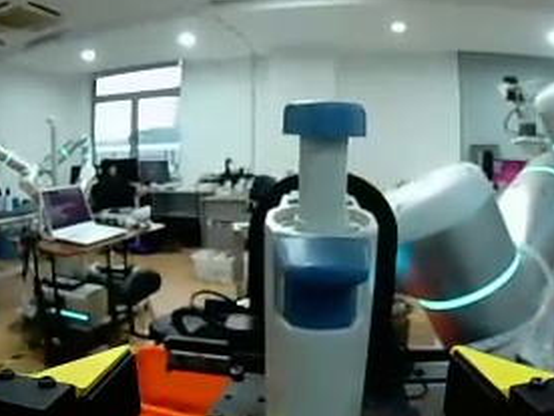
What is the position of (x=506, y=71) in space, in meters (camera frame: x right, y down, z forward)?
(2.938, -1.740, 4.699)

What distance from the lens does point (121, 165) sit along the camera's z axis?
5379 millimetres

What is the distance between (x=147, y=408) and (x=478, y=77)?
5466 millimetres

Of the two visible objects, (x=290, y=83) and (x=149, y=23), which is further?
(x=290, y=83)

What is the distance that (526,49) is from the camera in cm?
431.7

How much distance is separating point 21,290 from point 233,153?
123.96 inches

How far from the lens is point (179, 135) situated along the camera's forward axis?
5.56 metres

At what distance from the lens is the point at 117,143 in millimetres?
5672

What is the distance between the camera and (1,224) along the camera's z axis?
8.451 ft

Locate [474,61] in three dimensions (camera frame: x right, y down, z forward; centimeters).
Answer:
(250.9, -185.9, 478.6)

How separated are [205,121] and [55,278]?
3845mm

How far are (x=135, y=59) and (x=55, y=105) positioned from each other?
143.8 centimetres

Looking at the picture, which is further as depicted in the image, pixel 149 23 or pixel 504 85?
pixel 149 23

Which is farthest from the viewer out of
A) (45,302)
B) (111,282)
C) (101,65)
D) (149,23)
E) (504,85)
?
(101,65)

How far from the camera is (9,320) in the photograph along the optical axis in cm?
259.9

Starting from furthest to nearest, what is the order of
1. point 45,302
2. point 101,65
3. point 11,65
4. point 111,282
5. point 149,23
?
1. point 101,65
2. point 11,65
3. point 149,23
4. point 111,282
5. point 45,302

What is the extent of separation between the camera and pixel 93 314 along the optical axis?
2.46 meters

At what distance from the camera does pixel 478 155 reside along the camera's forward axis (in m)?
4.88

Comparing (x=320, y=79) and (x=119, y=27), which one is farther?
(x=320, y=79)

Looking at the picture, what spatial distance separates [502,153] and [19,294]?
217.15 inches

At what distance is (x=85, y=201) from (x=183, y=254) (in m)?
2.67

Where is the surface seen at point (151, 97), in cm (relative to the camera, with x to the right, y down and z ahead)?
(-172.0, -149.8, 552.2)

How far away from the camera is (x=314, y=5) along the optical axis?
11.629 feet
